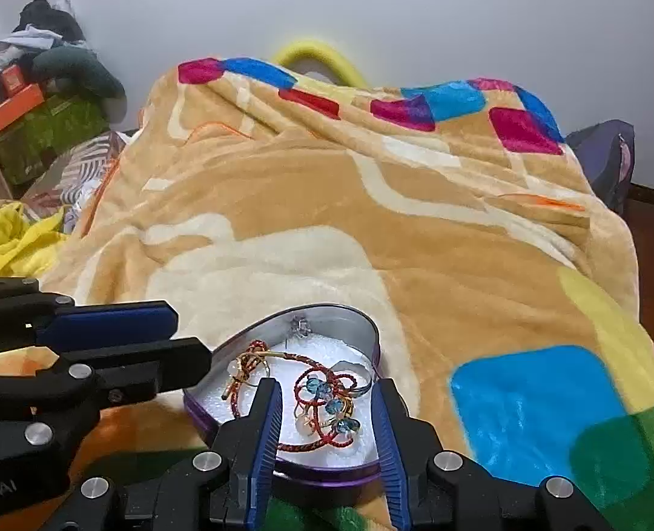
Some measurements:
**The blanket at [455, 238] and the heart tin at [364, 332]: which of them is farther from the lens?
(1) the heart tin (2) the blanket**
2

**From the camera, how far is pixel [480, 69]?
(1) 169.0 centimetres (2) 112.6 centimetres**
2

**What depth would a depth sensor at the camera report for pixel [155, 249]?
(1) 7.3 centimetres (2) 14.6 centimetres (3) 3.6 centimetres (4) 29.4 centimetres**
4

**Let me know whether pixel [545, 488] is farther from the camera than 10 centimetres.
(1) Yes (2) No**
2

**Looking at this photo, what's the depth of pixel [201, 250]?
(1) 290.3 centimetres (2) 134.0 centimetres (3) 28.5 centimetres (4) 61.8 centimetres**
3

